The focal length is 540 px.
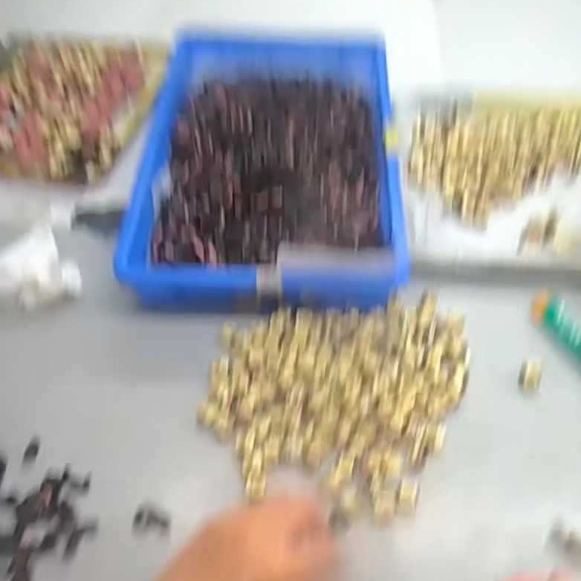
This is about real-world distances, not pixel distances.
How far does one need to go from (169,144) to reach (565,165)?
1.430 ft

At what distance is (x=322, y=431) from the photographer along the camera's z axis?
16.30 inches

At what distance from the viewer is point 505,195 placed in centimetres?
57.7

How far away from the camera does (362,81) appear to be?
24.29 inches

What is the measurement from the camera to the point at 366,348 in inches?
17.93

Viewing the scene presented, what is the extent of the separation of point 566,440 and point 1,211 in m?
0.572

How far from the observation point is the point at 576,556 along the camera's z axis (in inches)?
14.55

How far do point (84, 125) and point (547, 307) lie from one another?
52.1cm

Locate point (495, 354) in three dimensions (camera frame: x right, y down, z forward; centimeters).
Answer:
(18.0, 5.6, 46.5)

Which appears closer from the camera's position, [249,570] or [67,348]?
[249,570]

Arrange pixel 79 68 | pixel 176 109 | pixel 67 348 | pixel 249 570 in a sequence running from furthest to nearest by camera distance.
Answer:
1. pixel 79 68
2. pixel 176 109
3. pixel 67 348
4. pixel 249 570

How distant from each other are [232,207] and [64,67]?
32.7cm

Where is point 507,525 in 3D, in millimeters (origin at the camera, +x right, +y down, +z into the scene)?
(157, 170, 383)

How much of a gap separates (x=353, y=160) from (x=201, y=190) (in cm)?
15.6

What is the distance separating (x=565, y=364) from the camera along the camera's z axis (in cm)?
45.8

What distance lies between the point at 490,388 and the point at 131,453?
296mm

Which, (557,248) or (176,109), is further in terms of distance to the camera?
(176,109)

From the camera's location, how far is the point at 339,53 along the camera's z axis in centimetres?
64.9

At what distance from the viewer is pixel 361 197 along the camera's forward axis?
0.525 meters

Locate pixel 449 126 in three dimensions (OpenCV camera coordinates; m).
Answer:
(0.184, -0.188, 0.614)

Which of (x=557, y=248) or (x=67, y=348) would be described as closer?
(x=67, y=348)

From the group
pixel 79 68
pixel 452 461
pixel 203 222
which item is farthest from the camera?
pixel 79 68

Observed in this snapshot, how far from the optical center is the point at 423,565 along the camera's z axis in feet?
1.181
